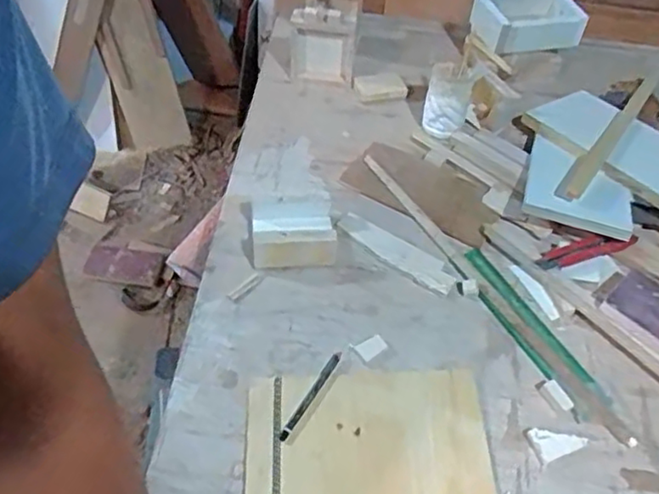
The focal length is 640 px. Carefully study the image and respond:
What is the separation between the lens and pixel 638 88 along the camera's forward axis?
41.58 inches

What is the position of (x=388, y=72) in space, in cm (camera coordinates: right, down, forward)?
(10.1, -29.7, 108.5)

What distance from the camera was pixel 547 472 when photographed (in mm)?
653

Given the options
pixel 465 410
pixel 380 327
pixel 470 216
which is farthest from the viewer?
pixel 470 216

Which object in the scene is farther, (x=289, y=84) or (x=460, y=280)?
(x=289, y=84)

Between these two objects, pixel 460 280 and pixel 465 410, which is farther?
pixel 460 280

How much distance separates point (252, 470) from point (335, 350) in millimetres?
165

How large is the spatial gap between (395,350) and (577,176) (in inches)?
13.37

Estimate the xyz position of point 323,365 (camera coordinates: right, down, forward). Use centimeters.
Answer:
(-0.7, 13.6, 73.2)

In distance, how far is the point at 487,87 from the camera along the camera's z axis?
997 mm

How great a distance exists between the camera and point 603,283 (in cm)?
78.6

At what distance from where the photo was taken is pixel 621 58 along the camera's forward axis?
1.180m

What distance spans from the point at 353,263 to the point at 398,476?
28.2 cm

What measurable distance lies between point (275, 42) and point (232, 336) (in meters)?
0.605

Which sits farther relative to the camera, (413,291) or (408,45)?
(408,45)

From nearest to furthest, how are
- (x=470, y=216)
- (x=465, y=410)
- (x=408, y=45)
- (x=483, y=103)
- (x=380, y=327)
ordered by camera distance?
(x=465, y=410) < (x=380, y=327) < (x=470, y=216) < (x=483, y=103) < (x=408, y=45)

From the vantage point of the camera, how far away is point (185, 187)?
198.6 cm

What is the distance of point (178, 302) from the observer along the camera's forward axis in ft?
5.603

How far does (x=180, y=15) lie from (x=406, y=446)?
1941 mm

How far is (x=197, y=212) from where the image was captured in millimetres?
1922

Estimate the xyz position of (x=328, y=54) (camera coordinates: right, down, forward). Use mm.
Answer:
(-2, -319, 1061)

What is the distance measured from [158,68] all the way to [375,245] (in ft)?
4.730

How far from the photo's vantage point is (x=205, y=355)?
737 millimetres
